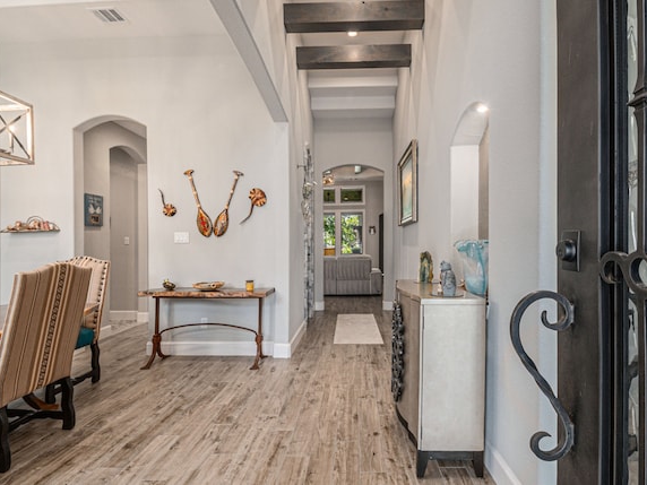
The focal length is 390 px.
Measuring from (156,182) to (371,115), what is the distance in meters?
3.79

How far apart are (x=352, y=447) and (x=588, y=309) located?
1.94m

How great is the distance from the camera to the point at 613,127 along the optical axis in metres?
0.54

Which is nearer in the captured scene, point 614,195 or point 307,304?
point 614,195

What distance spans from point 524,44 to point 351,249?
37.3 feet

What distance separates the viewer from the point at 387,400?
2.83 meters

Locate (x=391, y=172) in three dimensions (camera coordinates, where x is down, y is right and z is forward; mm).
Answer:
(-1203, 1178, 6661)

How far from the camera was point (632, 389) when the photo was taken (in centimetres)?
55

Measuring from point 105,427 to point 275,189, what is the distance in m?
2.49

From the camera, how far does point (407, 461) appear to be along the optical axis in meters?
2.03

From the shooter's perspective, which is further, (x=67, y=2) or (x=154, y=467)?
(x=67, y=2)

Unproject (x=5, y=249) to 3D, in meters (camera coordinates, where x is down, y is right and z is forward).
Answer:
(0.07, -3.43, 4.34)

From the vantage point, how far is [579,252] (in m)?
0.59

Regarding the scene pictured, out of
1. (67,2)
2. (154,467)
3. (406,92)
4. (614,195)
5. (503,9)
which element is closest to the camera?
(614,195)

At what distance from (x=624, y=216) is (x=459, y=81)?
218cm

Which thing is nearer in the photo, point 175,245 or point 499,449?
point 499,449

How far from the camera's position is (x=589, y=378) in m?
0.57

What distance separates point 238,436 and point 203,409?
52 cm

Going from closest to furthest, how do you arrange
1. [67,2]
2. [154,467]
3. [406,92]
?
[154,467], [67,2], [406,92]

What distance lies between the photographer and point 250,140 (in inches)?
163

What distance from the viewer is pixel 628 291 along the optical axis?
1.72 ft

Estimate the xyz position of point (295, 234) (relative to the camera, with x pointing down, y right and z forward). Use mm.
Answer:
(-94, -324, 4636)

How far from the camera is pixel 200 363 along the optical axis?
12.7 ft
